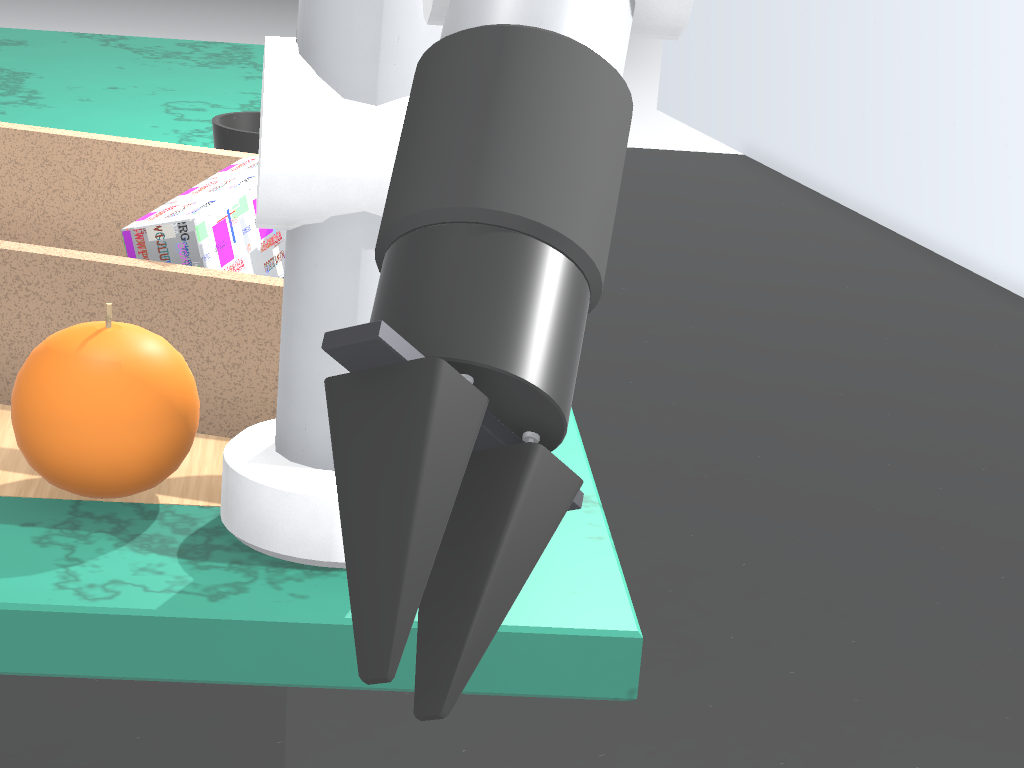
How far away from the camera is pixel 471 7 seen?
76.3cm

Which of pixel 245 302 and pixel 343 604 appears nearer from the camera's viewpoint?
pixel 343 604

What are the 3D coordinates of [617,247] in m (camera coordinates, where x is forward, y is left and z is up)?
(4.797, -0.202, 0.262)

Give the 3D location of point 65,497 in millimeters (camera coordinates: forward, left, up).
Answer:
(1058, 189, -48)

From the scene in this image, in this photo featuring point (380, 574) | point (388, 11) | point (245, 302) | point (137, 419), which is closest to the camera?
point (380, 574)

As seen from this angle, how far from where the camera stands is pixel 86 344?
1.03m

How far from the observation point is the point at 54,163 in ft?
4.59

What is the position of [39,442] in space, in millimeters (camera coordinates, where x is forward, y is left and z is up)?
(1030, 194, -24)

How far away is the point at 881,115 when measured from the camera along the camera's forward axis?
202.75 inches

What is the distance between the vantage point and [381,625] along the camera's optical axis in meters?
0.67

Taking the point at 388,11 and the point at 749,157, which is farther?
the point at 749,157

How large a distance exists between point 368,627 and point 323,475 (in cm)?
33.8

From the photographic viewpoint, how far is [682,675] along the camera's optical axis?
2.86 metres

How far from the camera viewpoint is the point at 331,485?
0.99m

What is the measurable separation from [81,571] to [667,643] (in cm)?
201.0

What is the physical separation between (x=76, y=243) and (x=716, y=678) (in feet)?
5.20

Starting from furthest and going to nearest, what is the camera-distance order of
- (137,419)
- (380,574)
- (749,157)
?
(749,157), (137,419), (380,574)

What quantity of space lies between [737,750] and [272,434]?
5.600ft

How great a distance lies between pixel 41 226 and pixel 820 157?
412.1 cm

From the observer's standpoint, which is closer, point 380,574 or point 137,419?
point 380,574

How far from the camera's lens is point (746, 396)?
392.7 centimetres

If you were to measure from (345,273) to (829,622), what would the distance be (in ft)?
7.01

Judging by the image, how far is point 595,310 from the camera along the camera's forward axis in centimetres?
434.5
